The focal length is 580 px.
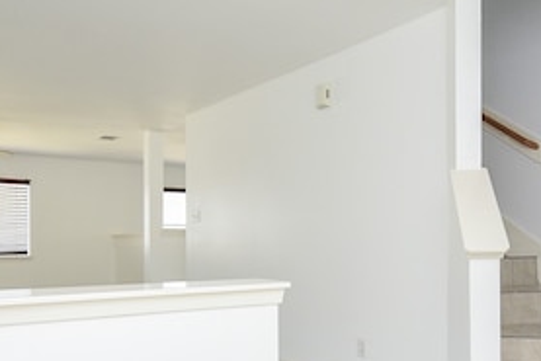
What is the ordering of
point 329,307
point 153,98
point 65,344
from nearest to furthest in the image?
1. point 65,344
2. point 329,307
3. point 153,98

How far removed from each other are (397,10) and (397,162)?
0.86m

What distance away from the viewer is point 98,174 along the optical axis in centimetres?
871

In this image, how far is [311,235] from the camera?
4172mm

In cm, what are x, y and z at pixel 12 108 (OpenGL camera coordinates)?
(-237, 64, -544)

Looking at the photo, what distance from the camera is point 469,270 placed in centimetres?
254

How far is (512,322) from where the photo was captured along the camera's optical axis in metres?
3.18

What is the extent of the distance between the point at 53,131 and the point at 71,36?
319 centimetres

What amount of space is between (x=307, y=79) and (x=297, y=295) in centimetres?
160

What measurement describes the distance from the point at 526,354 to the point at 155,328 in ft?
6.51

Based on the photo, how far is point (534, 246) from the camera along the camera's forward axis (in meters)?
3.85

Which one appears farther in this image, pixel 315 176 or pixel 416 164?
pixel 315 176

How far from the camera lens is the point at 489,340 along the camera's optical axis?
8.13ft

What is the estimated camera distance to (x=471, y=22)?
108 inches

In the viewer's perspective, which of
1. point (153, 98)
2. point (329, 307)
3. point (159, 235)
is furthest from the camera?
point (159, 235)

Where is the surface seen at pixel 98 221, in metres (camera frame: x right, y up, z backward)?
(-2.56, -0.64, -8.65)

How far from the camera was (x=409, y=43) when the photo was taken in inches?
135

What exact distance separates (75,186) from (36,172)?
22.2 inches

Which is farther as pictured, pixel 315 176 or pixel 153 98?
pixel 153 98

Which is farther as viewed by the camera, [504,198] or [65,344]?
[504,198]

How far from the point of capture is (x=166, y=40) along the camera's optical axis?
3707 mm

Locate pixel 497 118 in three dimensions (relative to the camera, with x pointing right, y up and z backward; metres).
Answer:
(1.63, 0.44, -4.18)

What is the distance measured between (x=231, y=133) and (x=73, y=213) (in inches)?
167
